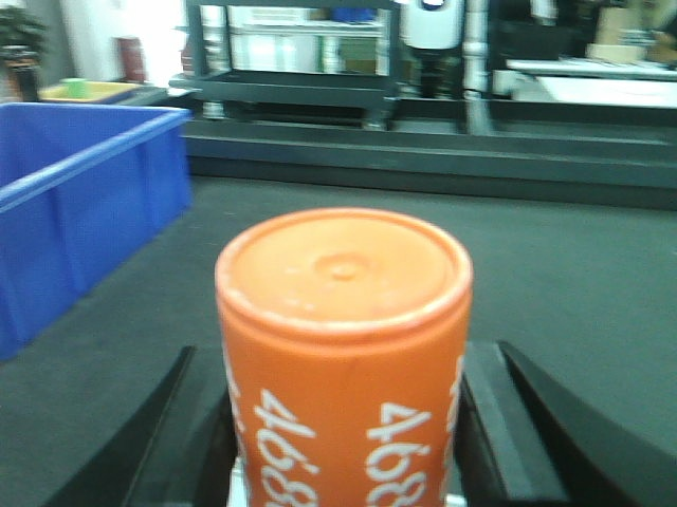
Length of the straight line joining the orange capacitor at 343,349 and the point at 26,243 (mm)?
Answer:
They're about 582 millimetres apart.
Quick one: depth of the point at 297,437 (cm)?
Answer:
The camera is 9 centimetres from the point at 297,437.
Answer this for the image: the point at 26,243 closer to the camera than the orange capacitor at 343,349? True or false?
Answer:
false
